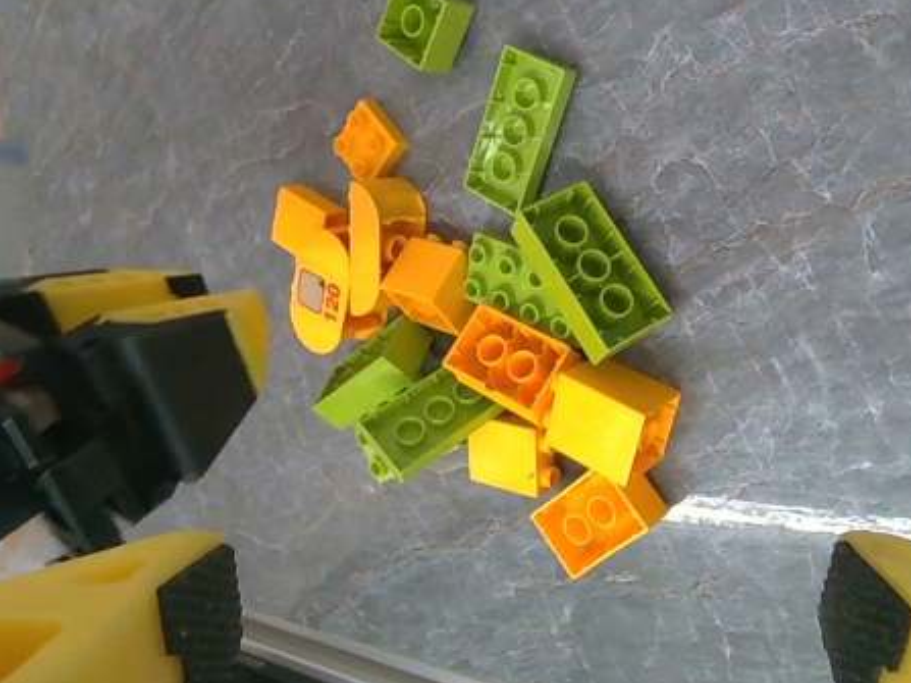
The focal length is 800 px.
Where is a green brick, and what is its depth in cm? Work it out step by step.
Pixel: (532, 88)
Opposite edges: (495, 203), (541, 57)
Span in the image = √((541 - 495)² + (203 - 57)²) = 153 px
Actual span ≈ 6.4 cm
Depth = focal length · actual span / span in the image = 800 · 6.4 / 153 = 33.5 cm
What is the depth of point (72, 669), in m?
0.062
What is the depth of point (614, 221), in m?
0.320
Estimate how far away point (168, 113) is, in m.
0.500
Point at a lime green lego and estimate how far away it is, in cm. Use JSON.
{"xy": [424, 19], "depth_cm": 33.6}
